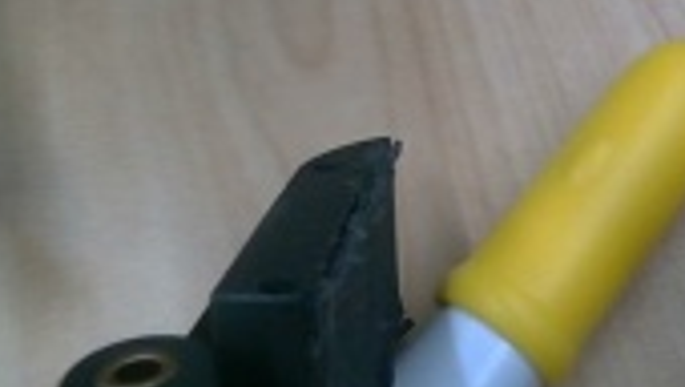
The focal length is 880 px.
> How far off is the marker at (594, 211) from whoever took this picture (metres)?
0.094 metres
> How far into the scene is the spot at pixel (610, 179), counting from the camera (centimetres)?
9.5 centimetres
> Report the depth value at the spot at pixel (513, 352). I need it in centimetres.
9.1 centimetres
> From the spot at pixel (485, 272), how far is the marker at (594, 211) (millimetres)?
14 millimetres
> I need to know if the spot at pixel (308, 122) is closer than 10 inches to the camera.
Yes
